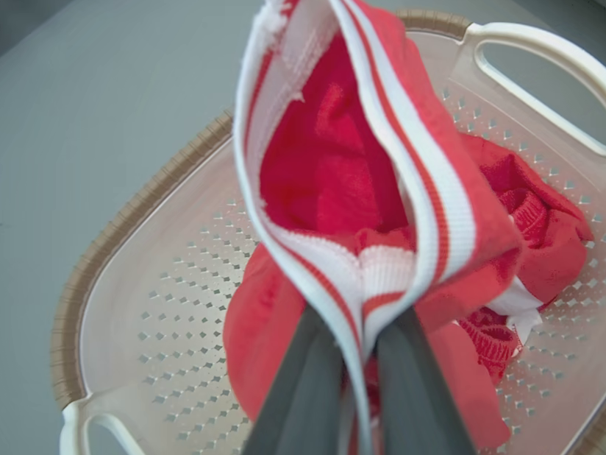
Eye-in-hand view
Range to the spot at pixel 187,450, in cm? 19.9 cm
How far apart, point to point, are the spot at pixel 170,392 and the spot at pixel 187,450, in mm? 35 mm
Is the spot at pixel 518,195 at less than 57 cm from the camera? yep
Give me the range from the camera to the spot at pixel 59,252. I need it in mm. 407 mm
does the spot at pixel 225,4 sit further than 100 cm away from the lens nope
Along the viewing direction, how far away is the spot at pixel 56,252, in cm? 40.8 cm
